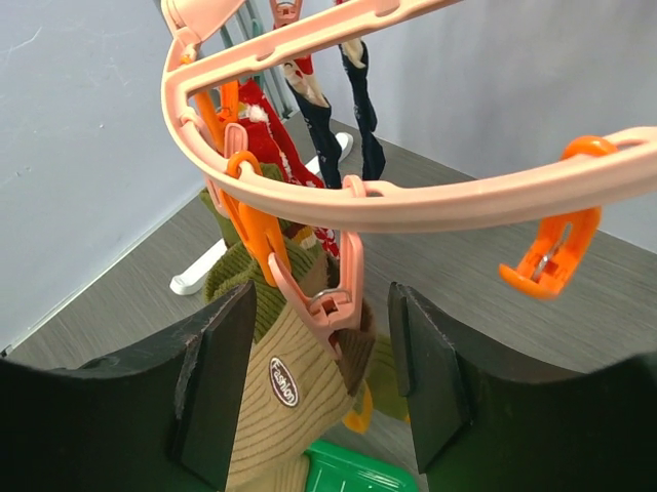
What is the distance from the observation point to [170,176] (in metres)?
0.725

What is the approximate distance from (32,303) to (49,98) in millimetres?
334

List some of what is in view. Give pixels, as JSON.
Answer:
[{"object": "round salmon-pink plastic hanger", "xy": [441, 200]}, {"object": "small pink peg", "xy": [344, 292]}]

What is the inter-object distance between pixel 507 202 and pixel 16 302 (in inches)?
30.30

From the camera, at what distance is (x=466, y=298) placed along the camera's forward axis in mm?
487

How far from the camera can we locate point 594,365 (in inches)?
16.27

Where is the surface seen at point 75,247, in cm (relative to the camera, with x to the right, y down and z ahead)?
(-42.3, 0.3, 66.2)

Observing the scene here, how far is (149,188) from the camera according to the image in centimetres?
70.6

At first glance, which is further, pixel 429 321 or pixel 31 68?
pixel 31 68

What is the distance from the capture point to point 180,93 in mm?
208

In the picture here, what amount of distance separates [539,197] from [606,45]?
1.194 ft

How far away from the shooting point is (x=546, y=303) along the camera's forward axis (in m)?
0.461

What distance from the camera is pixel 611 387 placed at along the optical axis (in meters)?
0.040

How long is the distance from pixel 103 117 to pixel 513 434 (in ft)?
2.271

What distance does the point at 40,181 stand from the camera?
581mm

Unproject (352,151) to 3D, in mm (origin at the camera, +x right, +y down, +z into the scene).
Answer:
(38, -160, 681)

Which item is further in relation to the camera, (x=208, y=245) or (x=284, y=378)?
(x=208, y=245)
